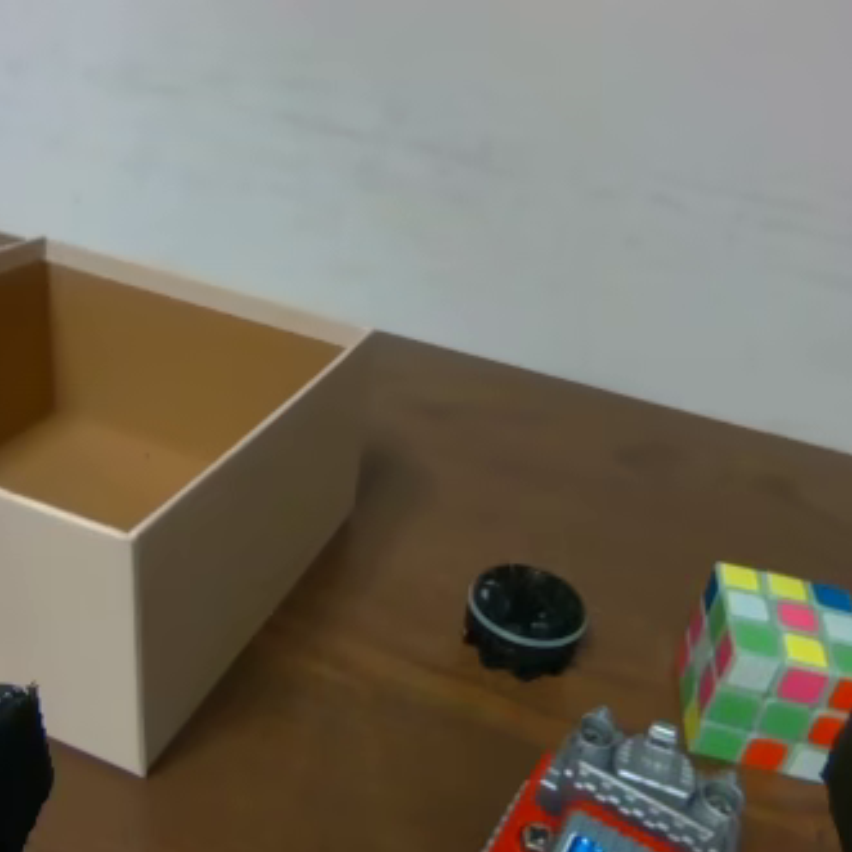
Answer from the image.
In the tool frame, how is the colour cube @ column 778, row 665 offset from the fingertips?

Right: 124 mm, down: 122 mm and forward: 171 mm.

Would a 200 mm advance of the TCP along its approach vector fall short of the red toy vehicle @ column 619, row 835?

No.

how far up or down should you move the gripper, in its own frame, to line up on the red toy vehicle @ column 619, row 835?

Down: 106 mm.

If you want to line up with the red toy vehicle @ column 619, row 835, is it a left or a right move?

Right.

